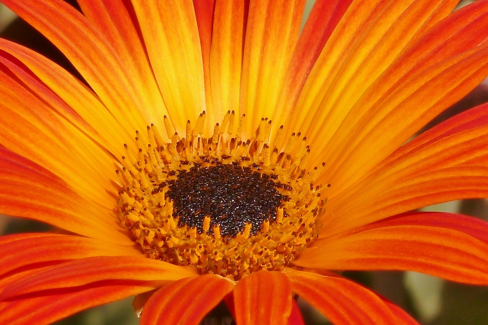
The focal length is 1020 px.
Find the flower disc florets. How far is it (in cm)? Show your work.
Pixel: (221, 198)
Edge pixels: (120, 191), (323, 209)
Size in the image = √((323 − 120)² + (209 − 191)²) = 204 px
Actual size ≈ 2.0 cm
Distance from the camera = focal length × actual size / size in the image = 1020 × 2.0 / 204 = 10.0 cm
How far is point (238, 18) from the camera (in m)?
0.109
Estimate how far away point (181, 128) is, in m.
0.111
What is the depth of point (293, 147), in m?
0.108
